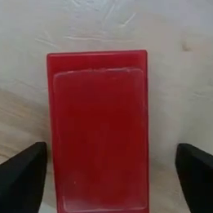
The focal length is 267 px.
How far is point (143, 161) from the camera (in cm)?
8.7
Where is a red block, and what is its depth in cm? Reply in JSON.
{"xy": [100, 131], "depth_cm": 8.5}
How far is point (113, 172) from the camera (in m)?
0.087
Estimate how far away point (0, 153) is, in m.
0.105
